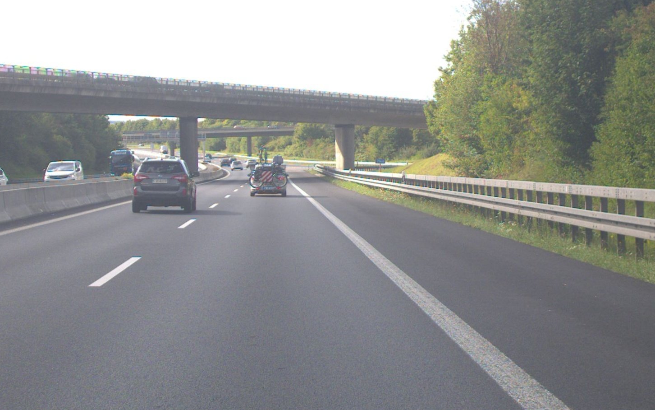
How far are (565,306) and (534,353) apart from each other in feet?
14.5

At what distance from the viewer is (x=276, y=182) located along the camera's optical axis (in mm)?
73352

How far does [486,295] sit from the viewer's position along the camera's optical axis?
18.5 meters

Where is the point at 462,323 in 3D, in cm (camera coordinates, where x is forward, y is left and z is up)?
(1512, -131, -115)

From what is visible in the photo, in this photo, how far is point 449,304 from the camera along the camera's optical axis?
17.2m

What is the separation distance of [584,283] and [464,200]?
3123cm

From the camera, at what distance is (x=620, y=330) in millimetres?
14589

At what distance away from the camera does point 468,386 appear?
10.8m

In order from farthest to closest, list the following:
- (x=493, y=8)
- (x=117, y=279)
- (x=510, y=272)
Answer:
(x=493, y=8)
(x=510, y=272)
(x=117, y=279)

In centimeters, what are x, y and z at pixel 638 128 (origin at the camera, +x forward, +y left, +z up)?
(3910, -785, 191)

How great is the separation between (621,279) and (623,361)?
29.4 ft

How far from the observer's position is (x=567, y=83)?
148 feet

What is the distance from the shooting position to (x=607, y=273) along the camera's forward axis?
22250 mm

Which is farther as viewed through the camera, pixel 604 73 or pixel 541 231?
pixel 604 73

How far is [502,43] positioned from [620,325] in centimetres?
5793

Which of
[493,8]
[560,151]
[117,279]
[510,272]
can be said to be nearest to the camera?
[117,279]

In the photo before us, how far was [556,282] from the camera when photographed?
66.5ft

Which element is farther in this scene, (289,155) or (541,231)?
(289,155)

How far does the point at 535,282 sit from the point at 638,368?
27.3ft

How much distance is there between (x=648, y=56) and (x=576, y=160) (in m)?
6.42

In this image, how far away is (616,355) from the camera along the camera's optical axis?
41.0ft

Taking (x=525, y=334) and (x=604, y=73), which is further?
(x=604, y=73)

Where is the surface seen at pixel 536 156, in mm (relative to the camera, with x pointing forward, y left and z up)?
(62527, -8413, 1924)
